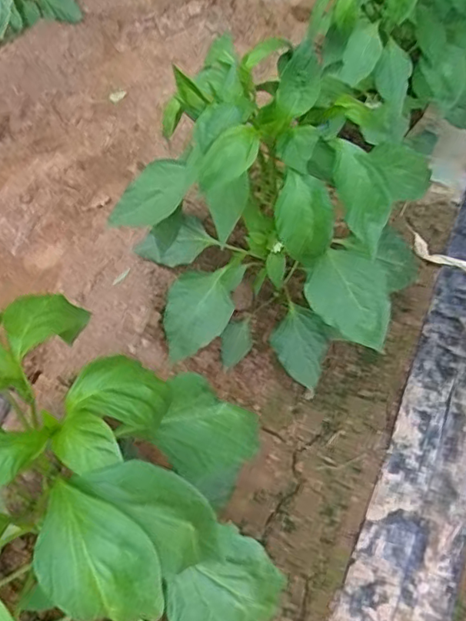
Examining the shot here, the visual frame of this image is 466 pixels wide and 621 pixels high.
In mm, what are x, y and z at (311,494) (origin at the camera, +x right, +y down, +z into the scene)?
(100, 233, 733)

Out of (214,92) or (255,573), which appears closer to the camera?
(255,573)

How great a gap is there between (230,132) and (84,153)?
0.74 metres

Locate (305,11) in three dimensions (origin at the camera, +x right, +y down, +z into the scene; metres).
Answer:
(0.164, -0.678, 1.280)

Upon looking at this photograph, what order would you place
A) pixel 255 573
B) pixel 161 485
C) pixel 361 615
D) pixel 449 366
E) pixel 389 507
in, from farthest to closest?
pixel 449 366
pixel 389 507
pixel 361 615
pixel 255 573
pixel 161 485

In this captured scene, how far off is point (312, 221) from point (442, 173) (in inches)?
26.29

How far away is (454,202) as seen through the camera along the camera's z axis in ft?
3.36

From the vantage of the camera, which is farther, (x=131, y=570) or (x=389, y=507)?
(x=389, y=507)

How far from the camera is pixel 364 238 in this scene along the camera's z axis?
58.7 cm

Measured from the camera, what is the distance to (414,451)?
2.436 ft

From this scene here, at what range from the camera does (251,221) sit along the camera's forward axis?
2.520 ft

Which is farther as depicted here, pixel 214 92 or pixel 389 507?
pixel 389 507

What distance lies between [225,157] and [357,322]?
0.788 feet

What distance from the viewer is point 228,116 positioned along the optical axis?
1.864 feet

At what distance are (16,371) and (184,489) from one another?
147 mm

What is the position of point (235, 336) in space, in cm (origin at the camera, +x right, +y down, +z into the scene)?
(0.4, 3.7, 81.9)

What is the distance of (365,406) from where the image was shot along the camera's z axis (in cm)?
80.3

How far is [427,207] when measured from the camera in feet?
3.36

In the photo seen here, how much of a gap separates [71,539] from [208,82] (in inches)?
19.49

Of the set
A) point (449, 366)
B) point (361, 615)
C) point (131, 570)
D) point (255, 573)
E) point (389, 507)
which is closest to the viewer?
point (131, 570)

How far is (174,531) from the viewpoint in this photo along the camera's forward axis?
345 millimetres

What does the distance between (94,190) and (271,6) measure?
2.240 ft

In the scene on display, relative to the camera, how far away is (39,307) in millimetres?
415
